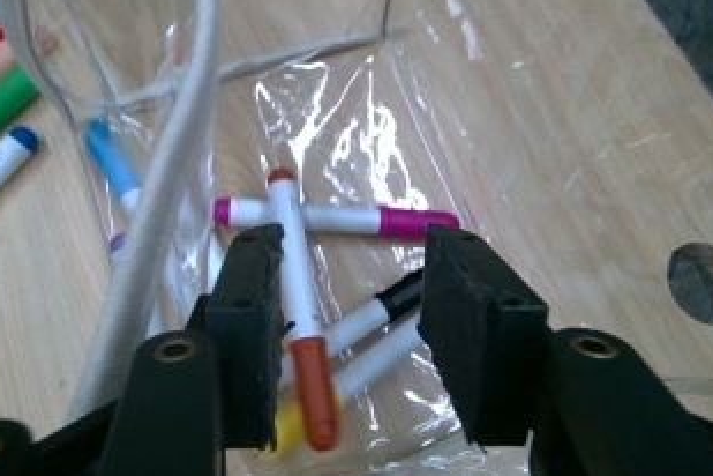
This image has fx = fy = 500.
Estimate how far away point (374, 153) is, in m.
0.298
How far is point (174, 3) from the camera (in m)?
0.311
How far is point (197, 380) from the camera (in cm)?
6.2
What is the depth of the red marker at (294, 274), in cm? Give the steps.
Real size ≈ 14.6 cm
Edges: (276, 169), (325, 449)
Apparent size = √((325 - 276)² + (449 - 169)²) = 284 px
Distance from the camera = focal length × real size / apparent size = 500 × 14.6 / 284 = 25.7 cm
